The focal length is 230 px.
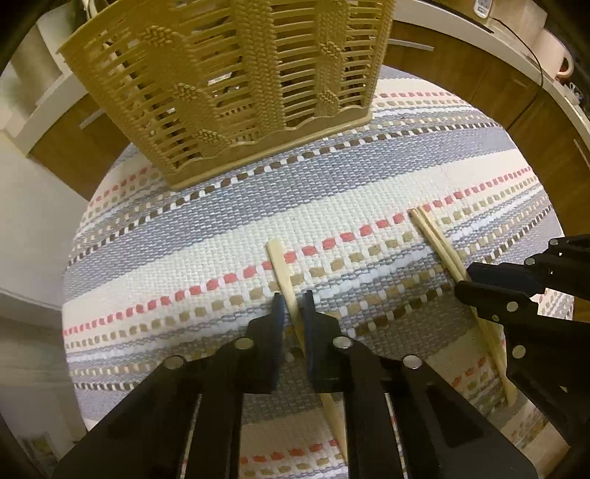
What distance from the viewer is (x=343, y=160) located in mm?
158

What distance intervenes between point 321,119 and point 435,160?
0.330ft

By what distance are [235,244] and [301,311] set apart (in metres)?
0.060

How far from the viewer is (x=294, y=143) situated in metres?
0.162

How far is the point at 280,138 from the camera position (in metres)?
0.156

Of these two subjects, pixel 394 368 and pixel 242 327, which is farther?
pixel 242 327

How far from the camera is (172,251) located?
0.476ft

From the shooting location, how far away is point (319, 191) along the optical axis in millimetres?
151

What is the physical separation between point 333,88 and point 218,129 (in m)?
0.083

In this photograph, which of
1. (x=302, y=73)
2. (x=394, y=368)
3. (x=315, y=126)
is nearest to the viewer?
(x=394, y=368)

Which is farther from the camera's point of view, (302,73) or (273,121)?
(273,121)

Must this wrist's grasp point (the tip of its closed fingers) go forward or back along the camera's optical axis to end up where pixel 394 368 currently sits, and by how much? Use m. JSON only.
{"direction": "back", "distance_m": 0.065}

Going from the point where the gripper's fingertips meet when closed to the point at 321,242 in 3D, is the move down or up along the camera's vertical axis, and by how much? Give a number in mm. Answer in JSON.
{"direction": "up", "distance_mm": 36}

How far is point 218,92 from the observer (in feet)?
0.330

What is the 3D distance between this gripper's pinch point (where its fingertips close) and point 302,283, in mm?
13

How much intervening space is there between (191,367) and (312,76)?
16.3 centimetres

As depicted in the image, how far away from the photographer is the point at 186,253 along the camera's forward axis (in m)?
0.144

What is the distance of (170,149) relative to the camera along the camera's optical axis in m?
0.126

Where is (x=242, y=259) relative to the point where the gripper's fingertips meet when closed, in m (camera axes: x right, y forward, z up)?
(-0.033, 0.010, 0.025)

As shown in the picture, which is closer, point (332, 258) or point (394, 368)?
point (394, 368)

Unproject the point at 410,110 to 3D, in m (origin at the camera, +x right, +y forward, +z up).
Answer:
(0.114, 0.174, 0.132)

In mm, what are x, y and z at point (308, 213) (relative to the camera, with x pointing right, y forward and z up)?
(8, 147, 20)

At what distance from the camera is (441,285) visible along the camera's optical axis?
0.414ft

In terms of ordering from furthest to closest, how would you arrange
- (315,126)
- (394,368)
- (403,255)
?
(315,126) → (403,255) → (394,368)

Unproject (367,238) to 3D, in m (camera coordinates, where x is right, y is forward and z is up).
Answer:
(0.046, 0.139, 0.004)

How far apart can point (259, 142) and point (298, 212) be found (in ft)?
0.196

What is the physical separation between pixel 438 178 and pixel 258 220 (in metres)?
0.143
